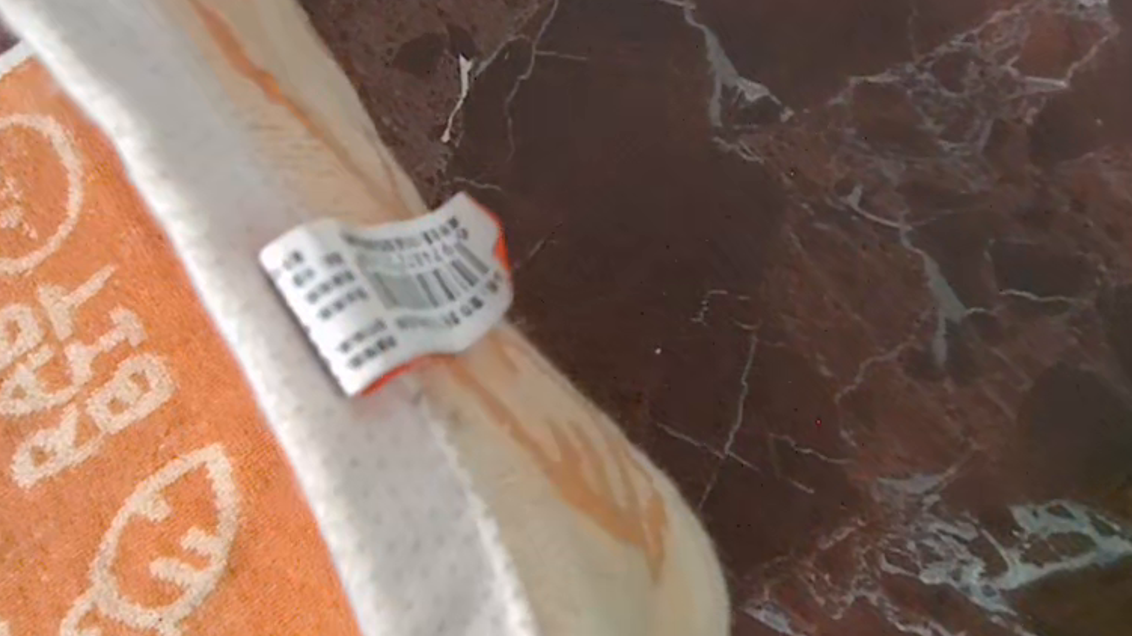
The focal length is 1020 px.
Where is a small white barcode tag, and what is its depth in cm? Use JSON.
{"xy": [389, 294], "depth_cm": 10.4}
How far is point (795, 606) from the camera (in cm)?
26.2
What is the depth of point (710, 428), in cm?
27.6
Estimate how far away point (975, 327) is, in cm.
27.6
